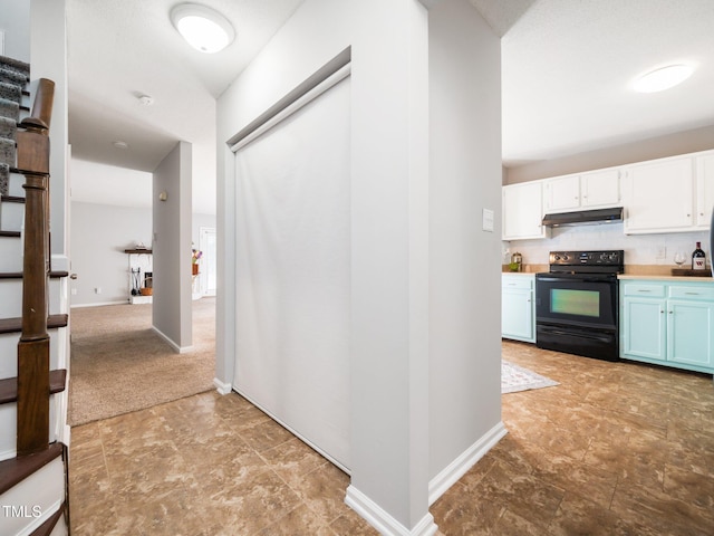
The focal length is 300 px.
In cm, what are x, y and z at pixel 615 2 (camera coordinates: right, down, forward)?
(149, -153, 175)

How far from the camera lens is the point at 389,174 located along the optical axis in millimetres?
1180

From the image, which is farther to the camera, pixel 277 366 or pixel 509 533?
pixel 277 366

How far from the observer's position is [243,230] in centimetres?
242

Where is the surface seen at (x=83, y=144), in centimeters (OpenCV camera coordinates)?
(-339, -153, 375)

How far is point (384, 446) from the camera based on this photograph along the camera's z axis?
3.98ft

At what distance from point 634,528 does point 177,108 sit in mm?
4174

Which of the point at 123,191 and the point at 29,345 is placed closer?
the point at 29,345

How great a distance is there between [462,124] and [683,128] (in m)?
3.64

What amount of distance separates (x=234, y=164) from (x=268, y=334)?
146 centimetres

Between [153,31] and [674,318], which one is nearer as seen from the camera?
[153,31]

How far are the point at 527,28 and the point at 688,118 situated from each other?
2.63 metres

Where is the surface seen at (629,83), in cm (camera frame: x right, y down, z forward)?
(228, -154, 253)

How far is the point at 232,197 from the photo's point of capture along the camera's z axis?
254 centimetres

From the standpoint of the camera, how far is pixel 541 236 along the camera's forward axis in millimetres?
4121

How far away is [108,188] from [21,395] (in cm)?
655

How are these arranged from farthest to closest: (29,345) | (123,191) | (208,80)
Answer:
(123,191), (208,80), (29,345)

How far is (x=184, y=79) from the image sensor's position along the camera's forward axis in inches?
96.7

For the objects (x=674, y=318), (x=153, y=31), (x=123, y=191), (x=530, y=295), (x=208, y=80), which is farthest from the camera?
(x=123, y=191)

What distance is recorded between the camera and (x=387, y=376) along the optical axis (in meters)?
1.20

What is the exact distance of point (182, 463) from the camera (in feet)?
5.27

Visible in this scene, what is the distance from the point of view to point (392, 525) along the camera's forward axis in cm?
117

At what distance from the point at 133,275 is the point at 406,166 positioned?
30.3 feet
